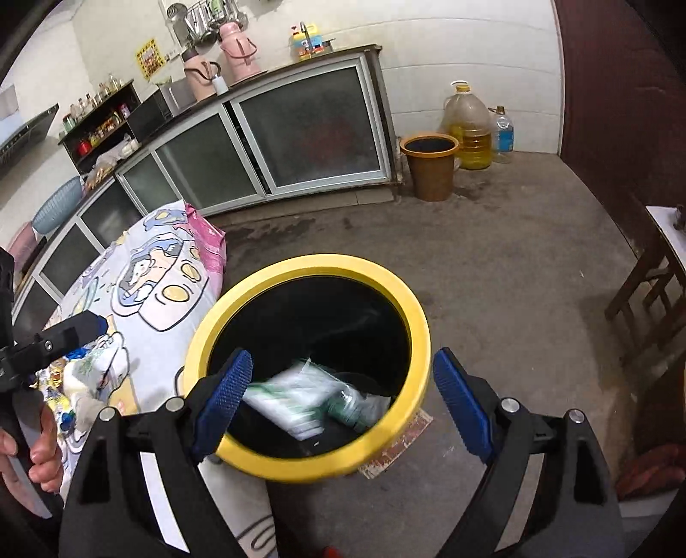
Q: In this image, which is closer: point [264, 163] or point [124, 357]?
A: point [124, 357]
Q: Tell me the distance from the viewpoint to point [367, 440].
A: 17.5 cm
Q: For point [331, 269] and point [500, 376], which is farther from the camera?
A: point [500, 376]
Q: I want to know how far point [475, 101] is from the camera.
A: 102.0 cm
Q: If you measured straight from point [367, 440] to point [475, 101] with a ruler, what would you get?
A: 151.2 cm
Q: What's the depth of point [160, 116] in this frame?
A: 111.3 cm
